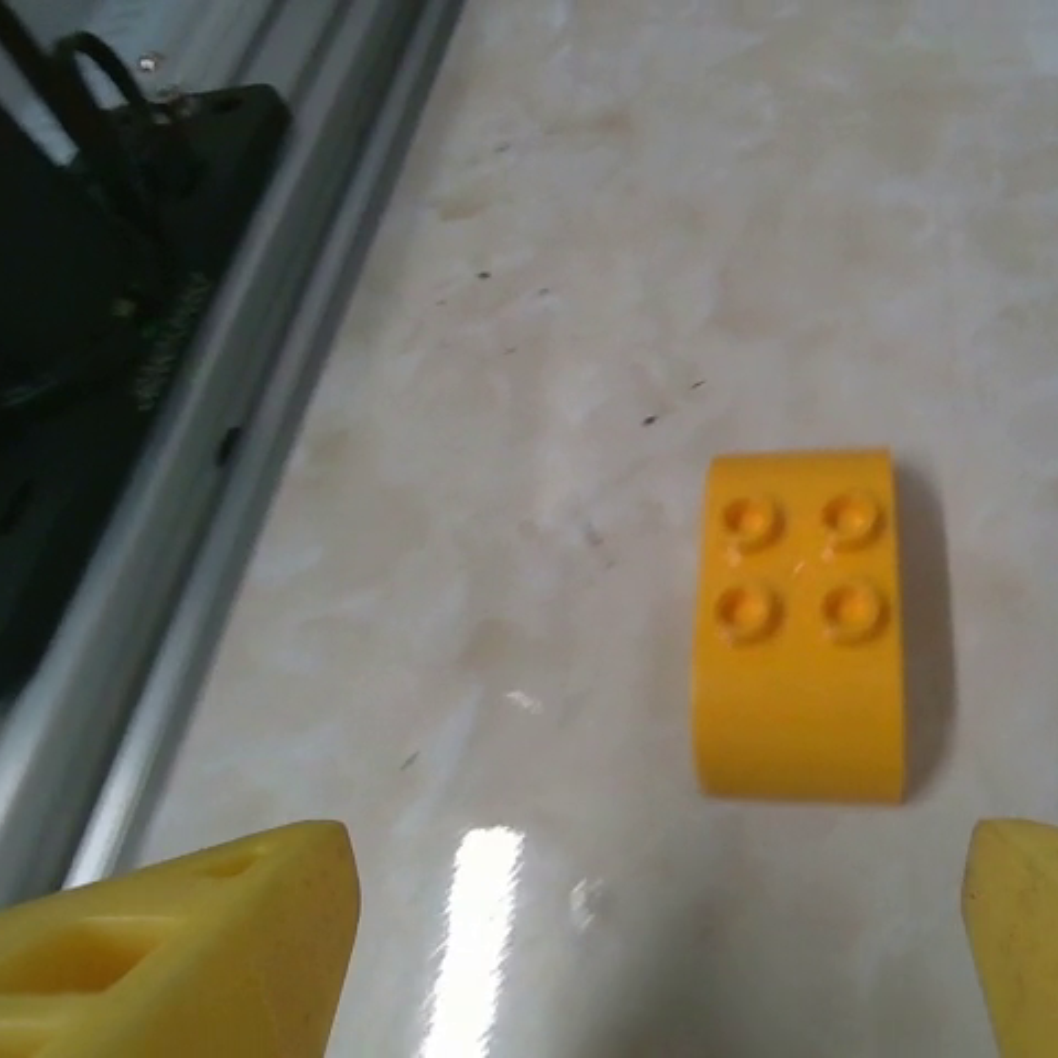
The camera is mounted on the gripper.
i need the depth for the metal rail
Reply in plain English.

That's 0.204 m.

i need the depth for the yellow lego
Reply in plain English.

That's 0.134 m.

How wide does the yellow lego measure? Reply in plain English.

Looks like 0.032 m.

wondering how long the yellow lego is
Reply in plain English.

close to 0.059 m

